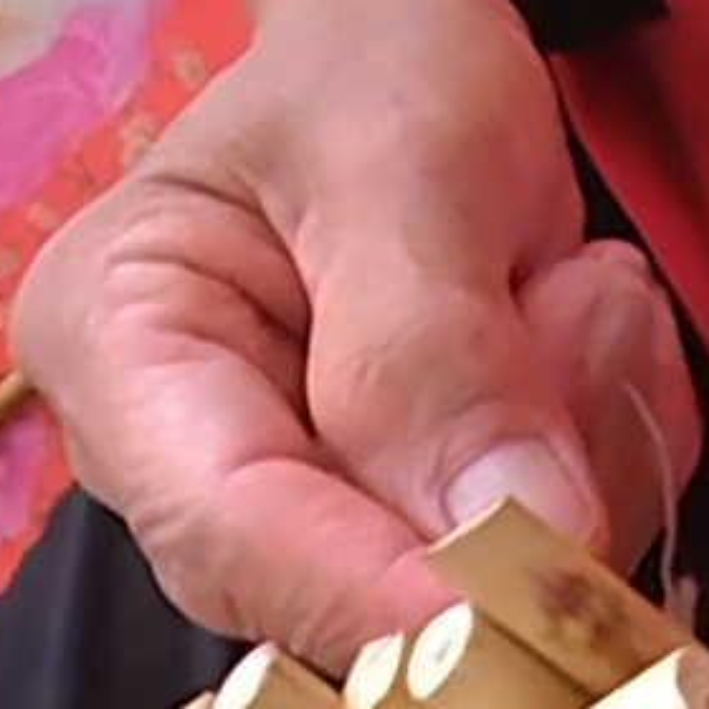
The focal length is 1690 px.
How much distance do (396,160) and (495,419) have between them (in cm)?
3.7

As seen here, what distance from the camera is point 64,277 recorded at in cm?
20.3

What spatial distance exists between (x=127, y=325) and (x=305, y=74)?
0.04 m

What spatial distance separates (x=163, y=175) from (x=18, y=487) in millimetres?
509

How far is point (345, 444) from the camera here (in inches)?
7.24

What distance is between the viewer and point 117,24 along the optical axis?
831 millimetres

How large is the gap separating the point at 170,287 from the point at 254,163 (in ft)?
0.07

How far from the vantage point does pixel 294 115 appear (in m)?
0.21

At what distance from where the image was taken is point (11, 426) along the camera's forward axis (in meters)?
0.71

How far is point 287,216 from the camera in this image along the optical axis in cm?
20.4

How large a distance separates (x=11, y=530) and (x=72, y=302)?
50.6 cm

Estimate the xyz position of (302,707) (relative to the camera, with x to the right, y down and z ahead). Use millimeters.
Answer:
(-5, 31, 149)

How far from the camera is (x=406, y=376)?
18.1cm

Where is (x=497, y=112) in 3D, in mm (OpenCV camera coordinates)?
(18, -30, 208)

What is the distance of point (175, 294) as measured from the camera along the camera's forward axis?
0.638 feet

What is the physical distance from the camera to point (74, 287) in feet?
0.66

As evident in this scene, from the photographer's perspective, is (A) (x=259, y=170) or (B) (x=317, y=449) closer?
(B) (x=317, y=449)

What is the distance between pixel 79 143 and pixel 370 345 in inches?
24.65

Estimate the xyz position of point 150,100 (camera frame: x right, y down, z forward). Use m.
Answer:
(-0.098, -0.122, 0.806)
